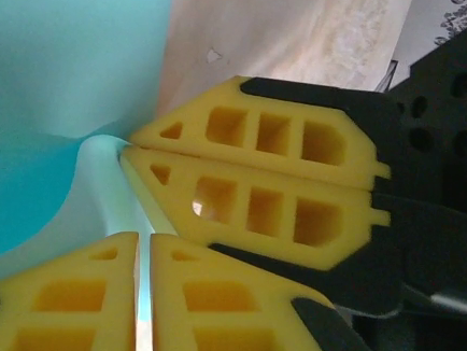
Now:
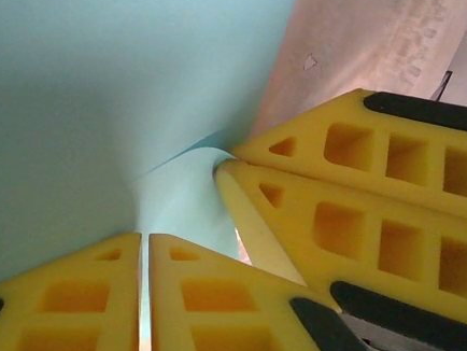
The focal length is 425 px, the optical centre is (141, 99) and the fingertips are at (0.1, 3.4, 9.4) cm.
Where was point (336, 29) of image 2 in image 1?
[238, 25]
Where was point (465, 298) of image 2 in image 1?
[313, 247]
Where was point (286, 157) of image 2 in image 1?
[174, 140]
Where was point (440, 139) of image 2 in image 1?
[300, 114]
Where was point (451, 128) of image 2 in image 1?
[309, 105]
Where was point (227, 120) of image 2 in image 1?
[123, 110]
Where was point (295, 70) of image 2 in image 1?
[196, 63]
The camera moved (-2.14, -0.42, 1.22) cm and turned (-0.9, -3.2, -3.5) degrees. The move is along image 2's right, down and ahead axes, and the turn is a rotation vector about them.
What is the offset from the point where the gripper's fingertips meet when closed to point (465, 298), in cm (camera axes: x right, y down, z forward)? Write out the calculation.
Same point in image 1: (313, 247)
Lens distortion: small
Corrected for the turn = (313, 247) rotated by (0.9, 3.2, 3.5) degrees = (331, 254)
Parallax in x = 331 - 465 = -134 px
Pixels from centre = 331 - 141 = 190 px
Depth = (focal length · move right - pixels from centre · move ahead) / parallax = (425 · (-2.14) - 190 · 1.22) / (-134) = (-909.5 - 231.8) / (-134) = -1141.3 / (-134) = 8.5 cm
Right of the camera = (x - centre x) · depth / focal length = (465 - 141) · 8.5 / 425 = 6.5 cm
Down from the camera = (y - centre y) · depth / focal length = (298 - 99) · 8.5 / 425 = 4.0 cm
From the fingertips = (right, down, depth) - fingertips = (6.5, 4.0, 8.5) - (0.1, 3.4, 9.4) = (6.4, 0.6, -0.9) cm
Between the fingers? no
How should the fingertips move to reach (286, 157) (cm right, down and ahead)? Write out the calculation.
Same point in image 1: (174, 140)
Lens distortion: small
Corrected for the turn = (174, 140) rotated by (0.9, 3.2, 3.5) degrees = (196, 136)
Parallax in x = 196 - 286 = -90 px
Pixels from centre = 196 - 141 = 55 px
Depth = (focal length · move right - pixels from centre · move ahead) / parallax = (425 · (-2.14) - 55 · 1.22) / (-90) = (-909.5 - 67.1) / (-90) = -976.6 / (-90) = 10.9 cm
Right of the camera = (x - centre x) · depth / focal length = (286 - 141) · 10.9 / 425 = 3.7 cm
Down from the camera = (y - centre y) · depth / focal length = (157 - 99) · 10.9 / 425 = 1.5 cm
From the fingertips = (right, down, depth) - fingertips = (3.7, 1.5, 10.9) - (0.1, 3.4, 9.4) = (3.6, -1.9, 1.5) cm
Between the fingers? no
